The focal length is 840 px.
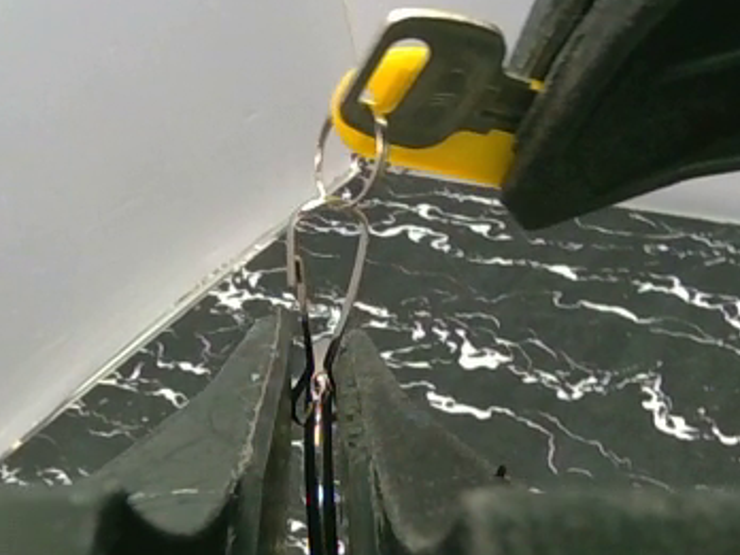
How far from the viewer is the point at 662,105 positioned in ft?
0.40

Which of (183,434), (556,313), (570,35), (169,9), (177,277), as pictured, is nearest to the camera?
(183,434)

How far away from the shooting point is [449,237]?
2.603 ft

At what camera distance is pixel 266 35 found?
839 millimetres

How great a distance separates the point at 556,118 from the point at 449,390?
50.7 centimetres

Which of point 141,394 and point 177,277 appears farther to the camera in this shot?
point 177,277

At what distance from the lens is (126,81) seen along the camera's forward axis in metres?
0.73

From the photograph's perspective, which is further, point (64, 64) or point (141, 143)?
point (141, 143)

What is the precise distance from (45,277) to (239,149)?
9.62 inches

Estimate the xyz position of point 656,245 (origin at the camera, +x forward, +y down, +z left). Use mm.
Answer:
(716, -27, -241)

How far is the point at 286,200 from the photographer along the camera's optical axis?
914mm

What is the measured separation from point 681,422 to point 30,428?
0.50m

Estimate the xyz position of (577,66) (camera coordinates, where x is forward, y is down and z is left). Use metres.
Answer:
(0.119, -0.030, -0.029)

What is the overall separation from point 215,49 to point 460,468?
763 millimetres

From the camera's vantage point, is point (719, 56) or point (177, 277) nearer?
point (719, 56)

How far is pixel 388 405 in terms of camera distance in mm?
108

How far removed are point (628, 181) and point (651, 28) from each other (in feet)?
0.11

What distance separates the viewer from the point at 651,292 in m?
0.67

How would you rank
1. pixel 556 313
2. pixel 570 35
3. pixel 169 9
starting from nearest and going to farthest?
1. pixel 570 35
2. pixel 556 313
3. pixel 169 9

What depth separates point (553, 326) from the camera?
656 mm

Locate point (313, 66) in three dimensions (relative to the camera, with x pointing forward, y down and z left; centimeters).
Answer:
(90.2, -23.0, 6.2)

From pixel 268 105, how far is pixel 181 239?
0.17 m

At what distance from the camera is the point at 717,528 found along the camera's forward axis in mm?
35
